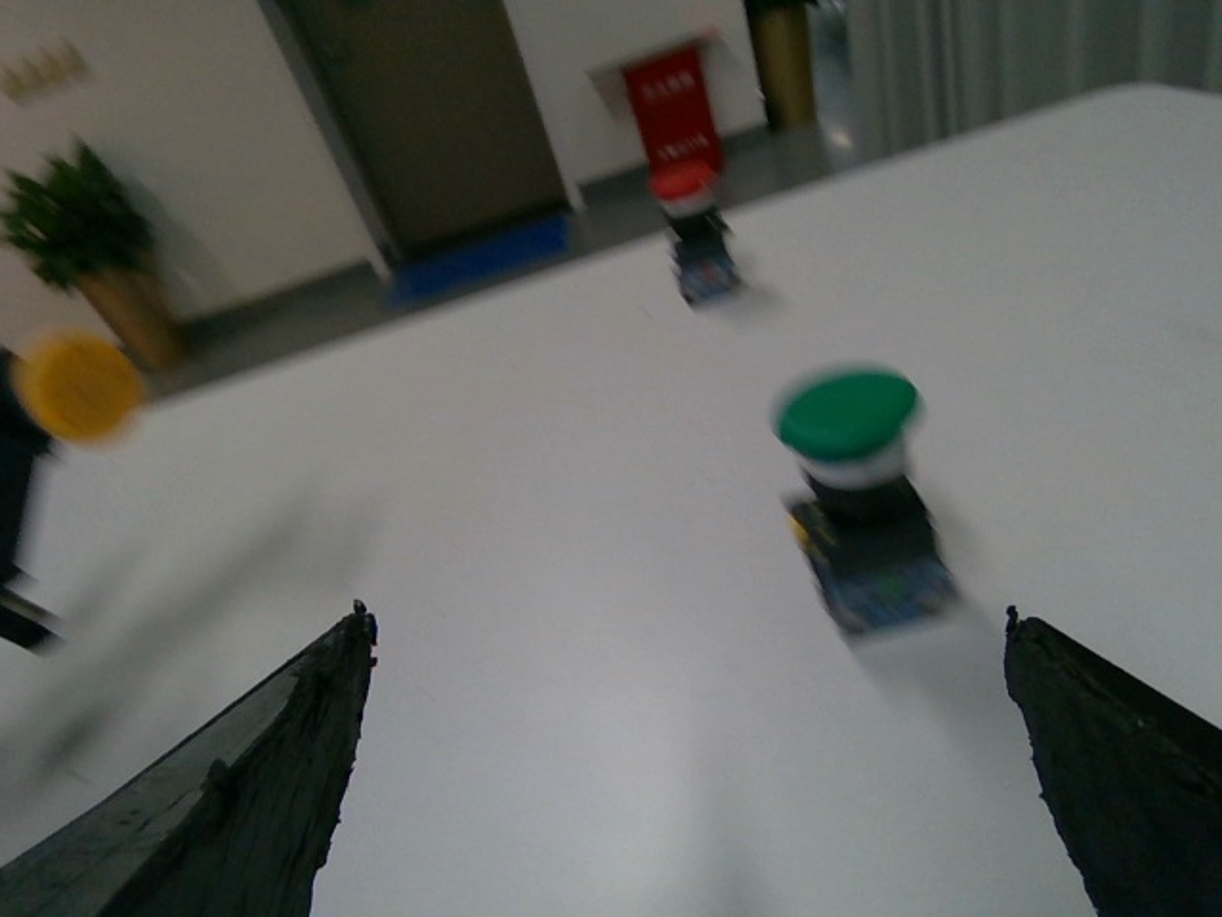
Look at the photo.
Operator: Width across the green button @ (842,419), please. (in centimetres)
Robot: 3.6 centimetres
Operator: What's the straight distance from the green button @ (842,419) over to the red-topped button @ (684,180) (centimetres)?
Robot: 29.1 centimetres
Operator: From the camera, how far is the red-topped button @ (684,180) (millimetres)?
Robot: 444 millimetres
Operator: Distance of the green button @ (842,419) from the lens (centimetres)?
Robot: 19.9 centimetres
